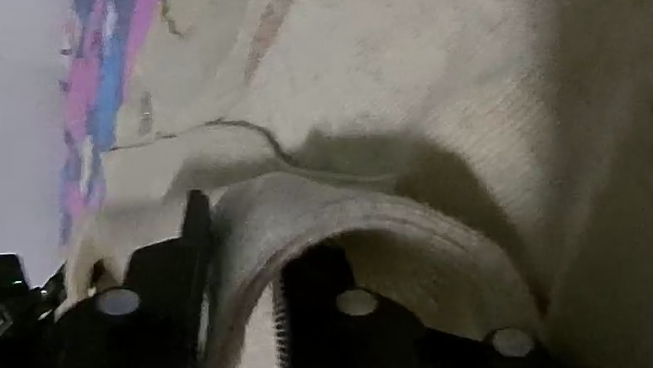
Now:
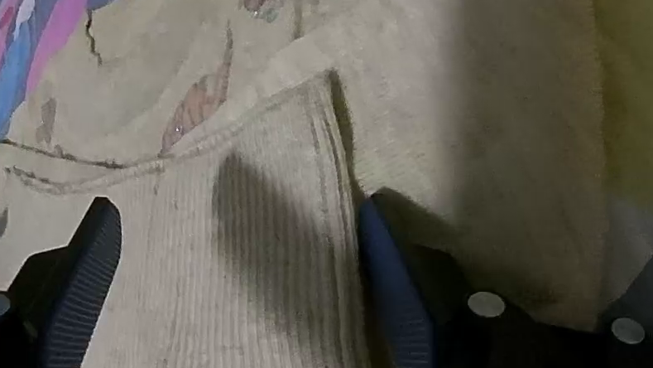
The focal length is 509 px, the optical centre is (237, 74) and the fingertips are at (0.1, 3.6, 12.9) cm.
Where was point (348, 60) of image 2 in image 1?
out of view
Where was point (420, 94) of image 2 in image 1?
out of view
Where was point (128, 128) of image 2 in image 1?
[213, 82]
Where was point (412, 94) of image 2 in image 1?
out of view
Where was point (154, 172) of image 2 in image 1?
[241, 111]
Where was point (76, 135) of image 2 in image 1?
[170, 111]
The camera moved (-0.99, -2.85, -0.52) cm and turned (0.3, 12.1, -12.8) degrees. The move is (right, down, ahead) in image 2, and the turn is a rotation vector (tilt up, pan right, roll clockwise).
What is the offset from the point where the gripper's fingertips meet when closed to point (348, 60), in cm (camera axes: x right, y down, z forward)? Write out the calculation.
Same point in image 1: out of view, so can't triangulate
Depth ~ 13.3 cm
Right of the camera = (x - centre x) * depth / focal length = (348 - 237) * 13.3 / 509 = 2.9 cm
Down from the camera = (y - centre y) * depth / focal length = (60 - 74) * 13.3 / 509 = -0.4 cm
From the fingertips = (right, down, depth) - fingertips = (2.9, -0.4, 13.3) - (0.1, 3.6, 12.9) = (2.8, -4.0, 0.4) cm
Between the fingers? no
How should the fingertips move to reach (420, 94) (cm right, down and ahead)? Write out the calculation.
Same point in image 1: out of view, so can't triangulate
Depth ~ 11.2 cm
Right of the camera ~ 4.2 cm
Down from the camera ~ 0.4 cm
From the fingertips = (right, down, depth) - fingertips = (4.2, 0.4, 11.2) - (0.1, 3.6, 12.9) = (4.1, -3.2, -1.7) cm
Between the fingers? no
